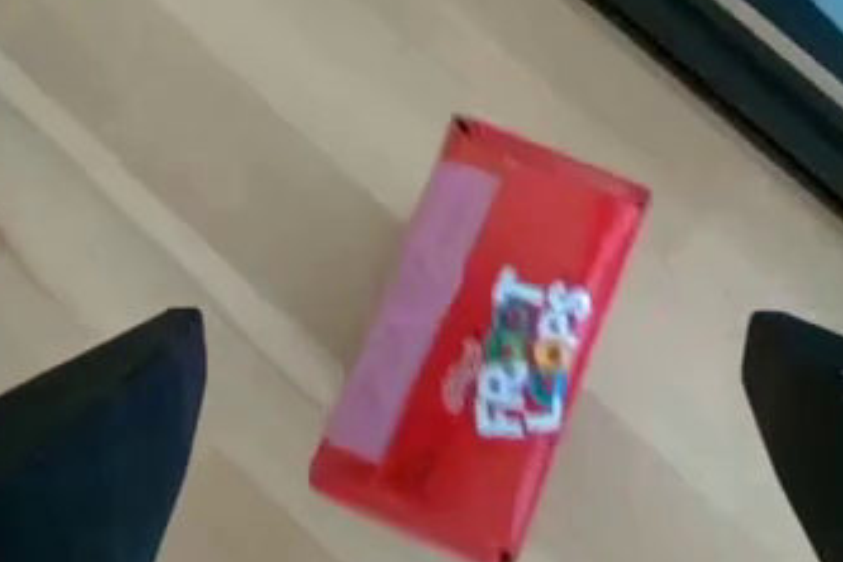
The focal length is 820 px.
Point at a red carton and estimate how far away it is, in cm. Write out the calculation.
Location: (436, 454)
Edge pixels: (406, 529), (556, 156)
Span in pixels = √((556 − 406)² + (529 − 156)²) = 402 px
True span ≈ 7.1 cm
Depth = focal length × true span ÷ span in pixels = 820 × 7.1 ÷ 402 = 14.5 cm
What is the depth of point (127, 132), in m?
0.273
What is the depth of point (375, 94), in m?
0.276
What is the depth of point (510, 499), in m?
0.142
